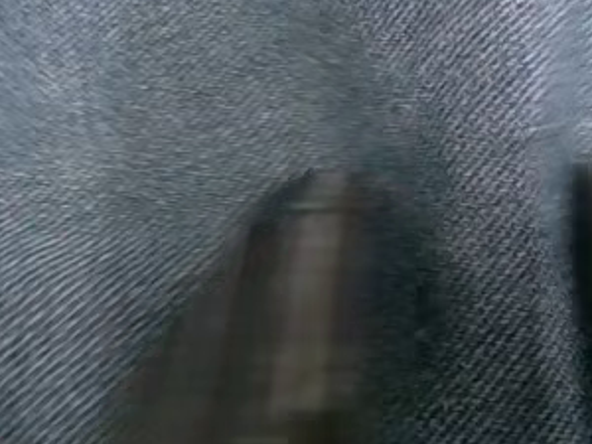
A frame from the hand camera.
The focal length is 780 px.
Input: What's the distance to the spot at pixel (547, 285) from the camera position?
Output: 3.4 inches
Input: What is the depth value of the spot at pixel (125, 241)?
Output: 3.8 inches
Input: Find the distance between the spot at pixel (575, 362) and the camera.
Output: 3.3 inches
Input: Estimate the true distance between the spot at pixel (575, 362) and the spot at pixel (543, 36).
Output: 1.5 inches
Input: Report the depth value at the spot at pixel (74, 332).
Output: 3.7 inches
